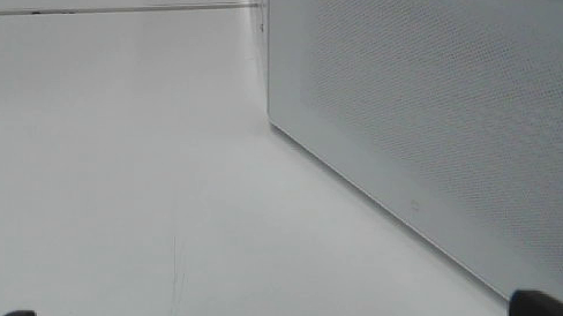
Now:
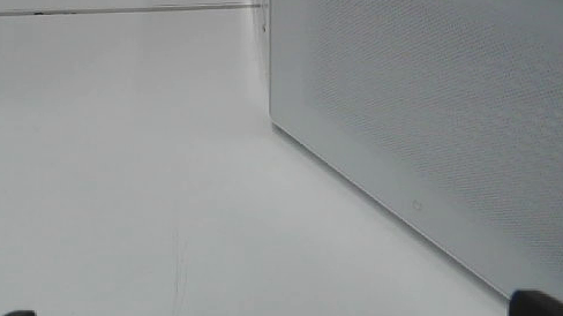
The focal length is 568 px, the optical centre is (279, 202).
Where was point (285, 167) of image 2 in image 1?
[283, 167]
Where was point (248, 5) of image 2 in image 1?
[246, 4]
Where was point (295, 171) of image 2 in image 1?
[294, 171]
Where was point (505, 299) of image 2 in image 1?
[505, 300]
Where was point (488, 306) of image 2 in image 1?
[488, 307]
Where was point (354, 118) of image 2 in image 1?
[352, 118]
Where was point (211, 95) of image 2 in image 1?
[209, 94]
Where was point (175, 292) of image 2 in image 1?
[173, 292]
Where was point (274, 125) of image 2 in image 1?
[272, 125]
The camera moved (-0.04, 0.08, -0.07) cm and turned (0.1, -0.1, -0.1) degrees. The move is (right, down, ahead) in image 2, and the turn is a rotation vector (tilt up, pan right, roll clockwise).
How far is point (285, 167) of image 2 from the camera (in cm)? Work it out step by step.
Match in image 1: (283, 167)
Lens distortion: small
Corrected for the turn = (283, 167) rotated by (-0.1, 0.1, 0.1) degrees = (284, 168)
Disparity in x = 284 - 285 = -1 px, too small to triangulate
Estimated depth ~ 51.8 cm
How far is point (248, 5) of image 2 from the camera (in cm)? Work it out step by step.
Match in image 1: (246, 4)
Lens distortion: small
Corrected for the turn = (246, 4) rotated by (-0.1, 0.1, 0.1) degrees = (247, 5)
Disparity in x = 247 - 248 = -1 px, too small to triangulate
Estimated depth ~ 70.7 cm
